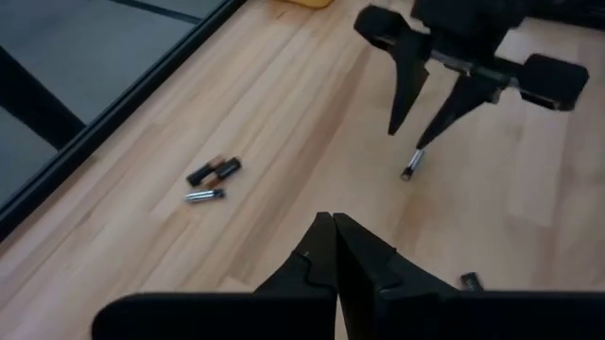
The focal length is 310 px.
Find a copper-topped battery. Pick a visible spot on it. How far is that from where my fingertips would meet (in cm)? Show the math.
Where the fingertips would meet: pixel (332, 226), depth ≈ 11.0 cm
Copper-topped battery: pixel (194, 178), depth ≈ 34.9 cm
Forward = object depth - fingertip depth = 34.9 - 11.0 = 23.9 cm
Right of the fingertips ≈ -13.6 cm
Down from the fingertips ≈ -1.2 cm
Total distance = √(forward² + right² + down²) = √(23.9² + (-13.6)² + (-1.2)²) = 27.5 cm
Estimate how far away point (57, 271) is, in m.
0.32
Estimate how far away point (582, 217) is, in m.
0.30
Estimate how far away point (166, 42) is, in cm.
189.6
